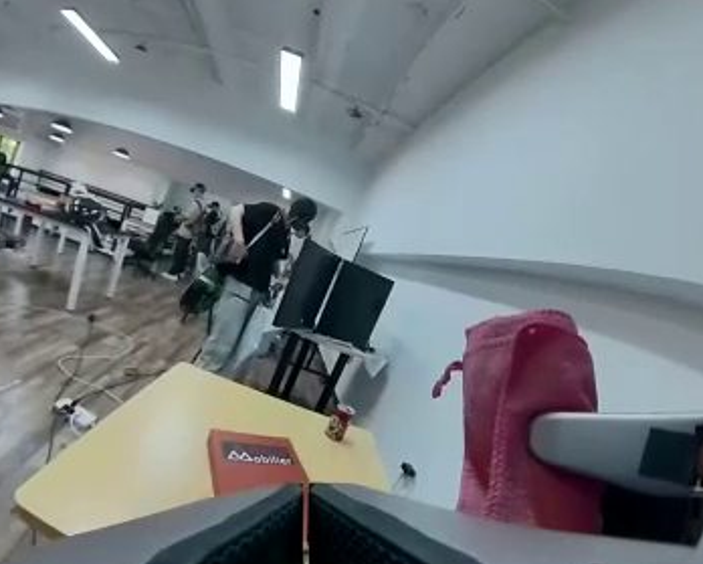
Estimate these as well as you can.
Can you see whether the surface at [312, 381] or the surface at [138, 225] is farther from the camera? Tell me briefly. The surface at [138, 225] lies farther out.
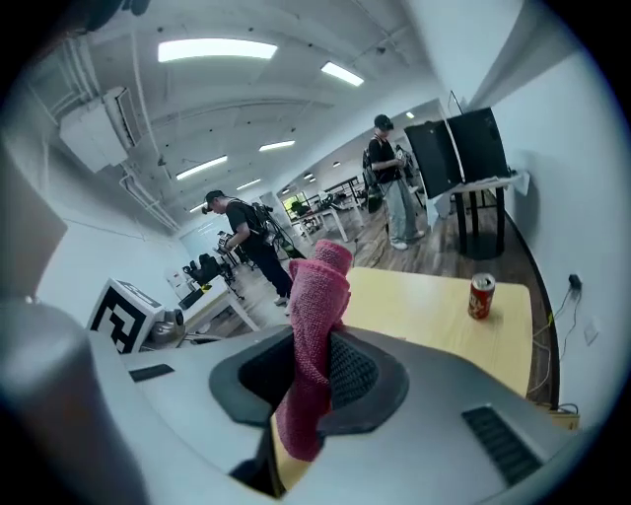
Can you see whether the surface at [189, 161] or the surface at [345, 144] is farther from the camera? Tell me briefly. The surface at [345, 144] lies farther out.
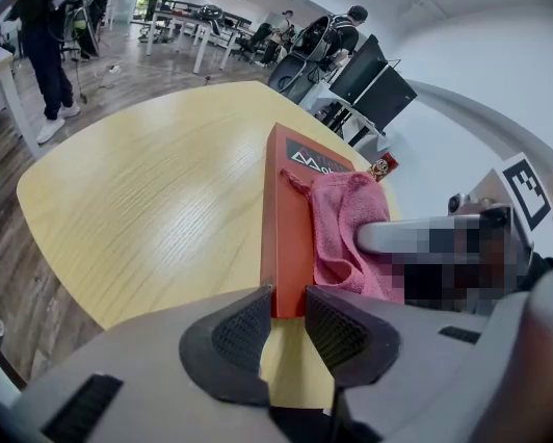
Can you see whether the surface at [218, 141] or the surface at [324, 122] is farther from the camera? Tell me briefly. The surface at [324, 122] lies farther out.
